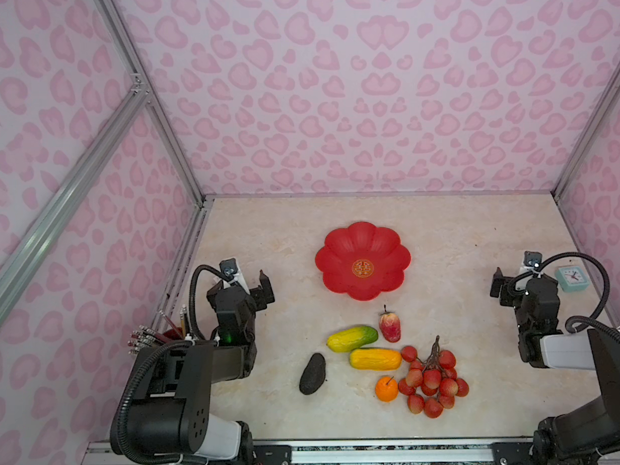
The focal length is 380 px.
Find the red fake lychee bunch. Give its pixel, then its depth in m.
(431, 386), 0.797 m
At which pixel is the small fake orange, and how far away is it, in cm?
(387, 389), 81.0 cm
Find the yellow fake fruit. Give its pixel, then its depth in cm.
(361, 359), 85.2 cm
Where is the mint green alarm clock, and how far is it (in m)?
(571, 279), 1.001 m
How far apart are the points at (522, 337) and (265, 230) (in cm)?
76.0
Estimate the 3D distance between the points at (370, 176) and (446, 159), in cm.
24.2
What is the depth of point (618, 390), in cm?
47.1
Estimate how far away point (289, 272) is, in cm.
104.8
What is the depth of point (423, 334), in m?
0.932
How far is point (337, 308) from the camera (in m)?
0.983
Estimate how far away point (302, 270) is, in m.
1.048
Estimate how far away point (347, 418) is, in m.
0.810
